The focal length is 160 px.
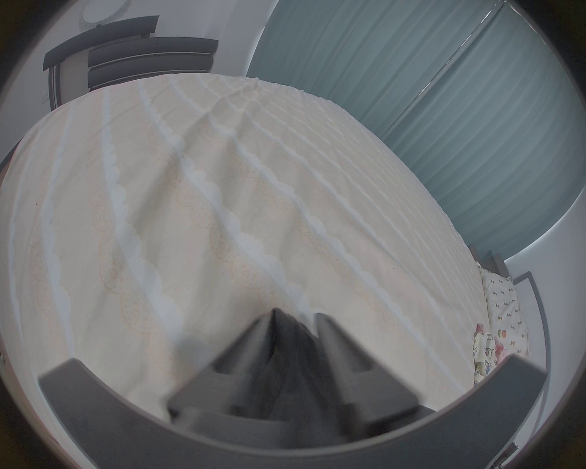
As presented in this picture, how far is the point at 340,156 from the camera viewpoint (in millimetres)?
308

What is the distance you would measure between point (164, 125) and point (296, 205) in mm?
199

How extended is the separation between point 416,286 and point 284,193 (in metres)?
0.24

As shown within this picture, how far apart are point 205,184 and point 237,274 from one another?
86 millimetres

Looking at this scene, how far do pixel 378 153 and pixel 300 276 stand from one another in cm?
63.9

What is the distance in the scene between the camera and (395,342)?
0.14 metres

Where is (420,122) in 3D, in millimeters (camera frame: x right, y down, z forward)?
(947, -830, 810)

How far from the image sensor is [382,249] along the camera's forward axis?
204 mm

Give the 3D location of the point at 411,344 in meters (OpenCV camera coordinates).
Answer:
(0.149, 0.137, 0.143)

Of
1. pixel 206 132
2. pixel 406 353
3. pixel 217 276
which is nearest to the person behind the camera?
pixel 217 276

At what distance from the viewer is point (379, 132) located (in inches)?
40.15

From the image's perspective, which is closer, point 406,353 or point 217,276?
point 217,276

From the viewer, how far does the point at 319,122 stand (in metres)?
0.40

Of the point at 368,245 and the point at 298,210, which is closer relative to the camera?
the point at 298,210

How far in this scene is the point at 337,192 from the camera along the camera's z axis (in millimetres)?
221

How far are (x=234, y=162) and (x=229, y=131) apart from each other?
70 mm

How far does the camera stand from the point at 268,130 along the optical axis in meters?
0.23

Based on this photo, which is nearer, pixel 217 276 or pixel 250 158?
pixel 217 276

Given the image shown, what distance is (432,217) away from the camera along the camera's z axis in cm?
48.5

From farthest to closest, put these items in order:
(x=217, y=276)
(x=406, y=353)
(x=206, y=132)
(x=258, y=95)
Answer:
(x=258, y=95)
(x=206, y=132)
(x=406, y=353)
(x=217, y=276)

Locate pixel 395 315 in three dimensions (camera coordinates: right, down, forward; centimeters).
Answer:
(12.2, 9.5, 15.4)

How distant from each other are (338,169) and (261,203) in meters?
0.18

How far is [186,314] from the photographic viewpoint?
79mm
